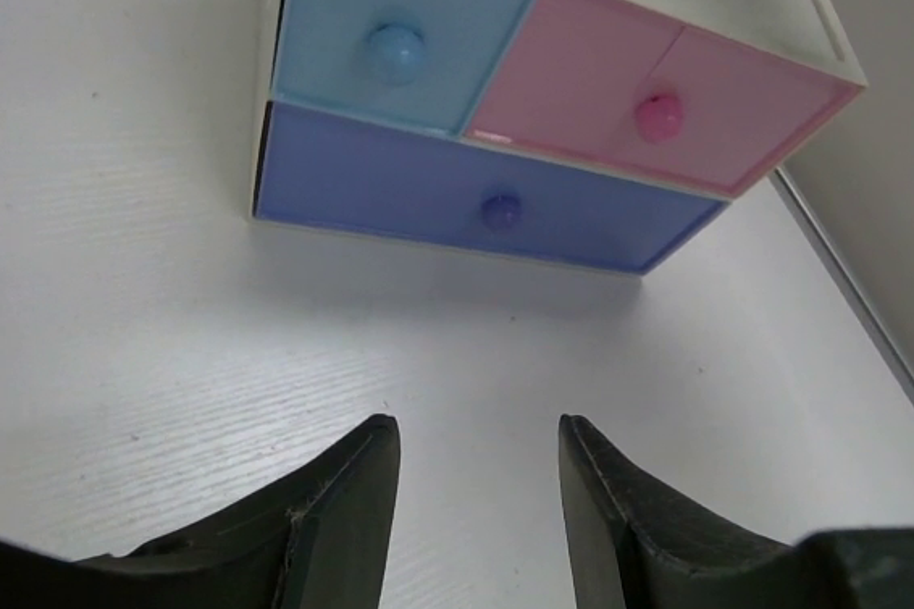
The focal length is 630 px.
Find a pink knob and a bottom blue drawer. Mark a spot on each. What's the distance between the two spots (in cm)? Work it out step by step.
Pink knob: pixel (661, 115), depth ≈ 25.5 cm
Bottom blue drawer: pixel (333, 172), depth ≈ 27.5 cm
Difference in the image plane ≈ 13.9 cm
Depth difference = 27.5 - 25.5 = 2.0 cm
Distance = √(difference in the image plane² + depth difference²) = √(13.9² + 2.0²) = 14.0 cm
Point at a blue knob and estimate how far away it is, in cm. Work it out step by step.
Location: (394, 46)
Edge pixels: (396, 25), (396, 84)
Size in pixels = 84 - 25 = 59 px
Physical size ≈ 2.0 cm
Distance from the camera = focal length × physical size / size in pixels = 630 × 2.0 / 59 = 21.4 cm
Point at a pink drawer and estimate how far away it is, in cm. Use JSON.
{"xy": [606, 83], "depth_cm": 24.5}
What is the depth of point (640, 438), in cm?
33.2
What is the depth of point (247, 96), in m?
0.318
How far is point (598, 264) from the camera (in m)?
0.368
